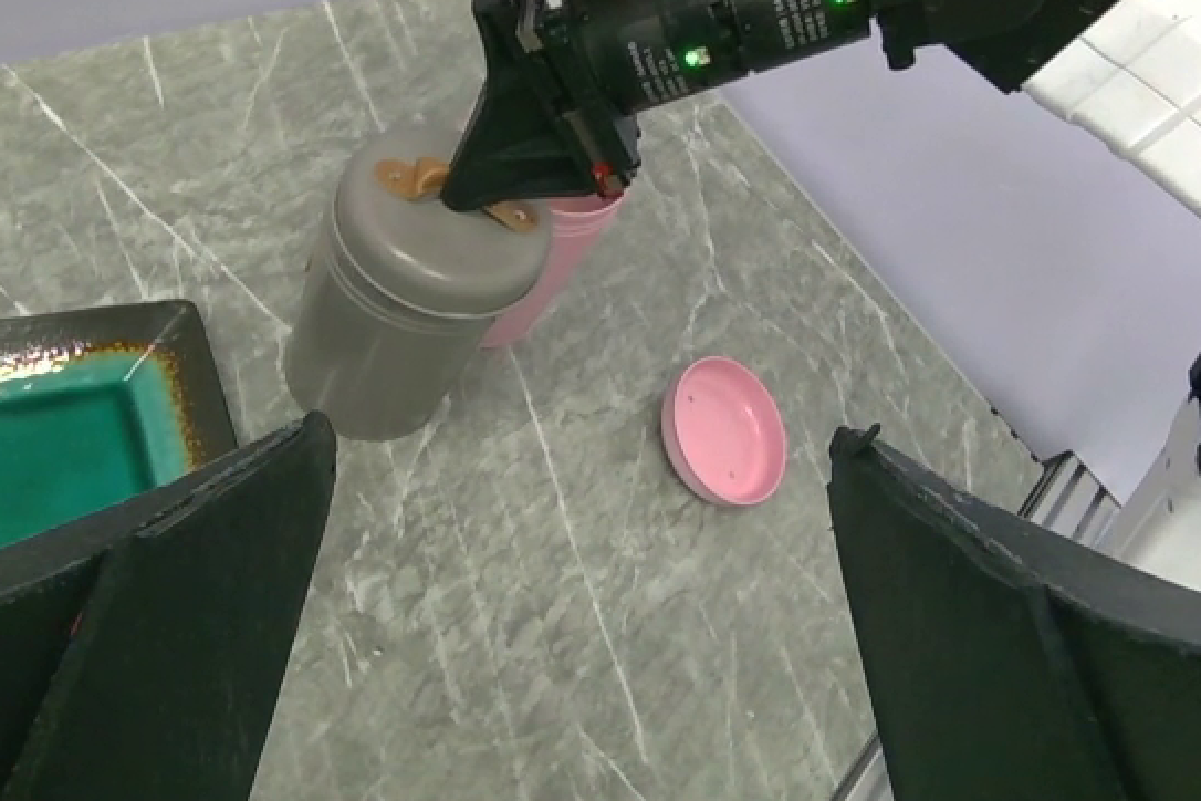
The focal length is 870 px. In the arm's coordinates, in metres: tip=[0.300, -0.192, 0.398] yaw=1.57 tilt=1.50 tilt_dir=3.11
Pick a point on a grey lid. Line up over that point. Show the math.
Grey lid: pixel (447, 262)
Spot straight below the gripper: (283, 767)
Error right in the picture ≈ 0.007 m
Error up in the picture ≈ 0.190 m
Picture right, in the arm's axes = (cos(yaw), sin(yaw)) = (cos(1.57), sin(1.57)) = (0.001, 1.000)
Picture up, in the arm's axes = (-sin(yaw), cos(yaw)) = (-1.000, 0.001)
Move = error right × picture right + error up × picture up = 0.007 × (0.001, 1.000) + 0.190 × (-1.000, 0.001) = (-0.190, 0.007) m
Target = tip + move = (0.300, -0.192) + (-0.190, 0.007) = (0.110, -0.185) m
Length of the move = √((-0.190)² + 0.007²) = 0.190 m
Already lined up (within 0.02 m)? 0.190 ≥ 0.02, so no
